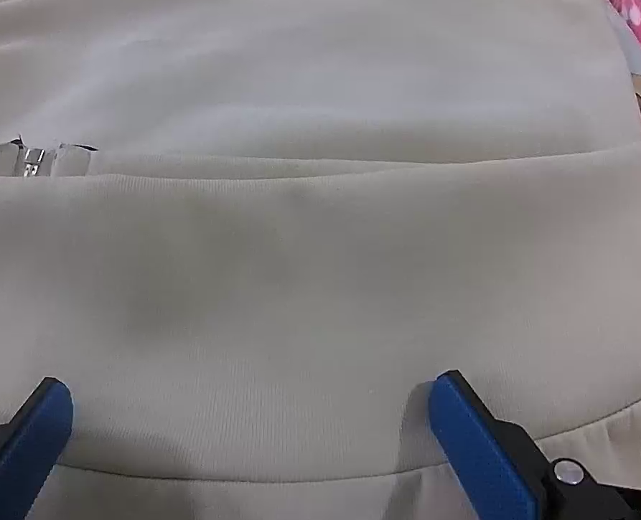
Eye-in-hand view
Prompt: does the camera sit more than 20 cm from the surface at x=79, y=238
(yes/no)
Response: no

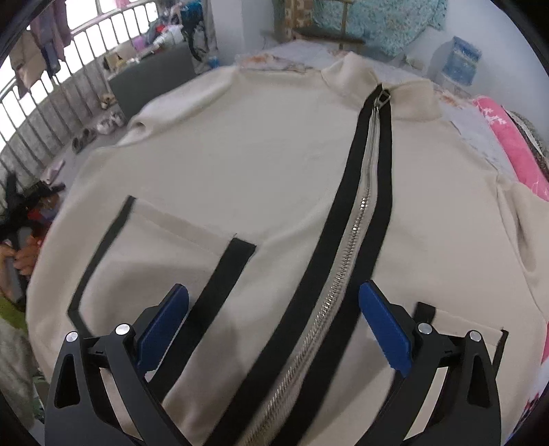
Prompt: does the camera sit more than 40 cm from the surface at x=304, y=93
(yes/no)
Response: no

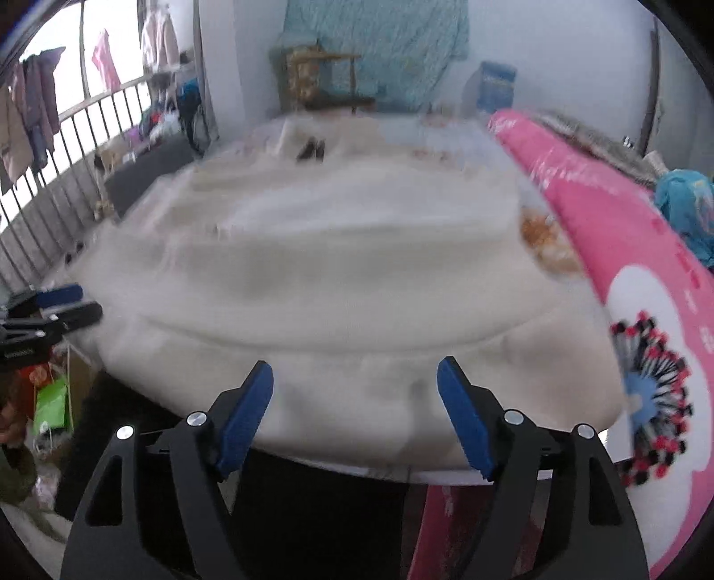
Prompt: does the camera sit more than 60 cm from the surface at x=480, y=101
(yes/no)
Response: yes

